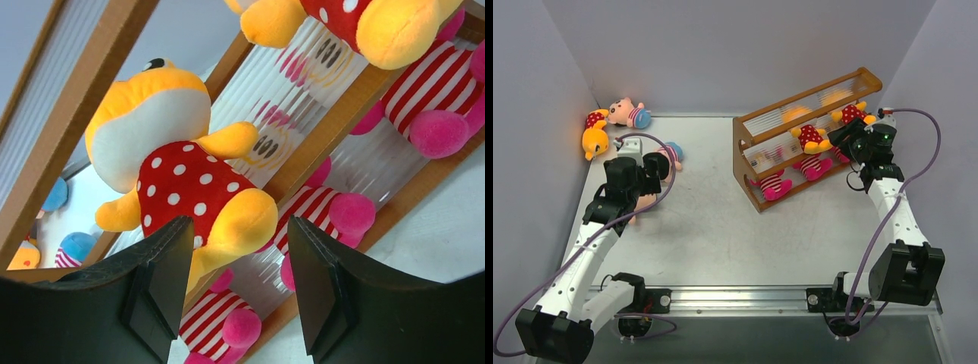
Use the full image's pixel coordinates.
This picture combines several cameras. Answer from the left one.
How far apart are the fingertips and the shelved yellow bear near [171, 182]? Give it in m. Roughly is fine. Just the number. 0.07
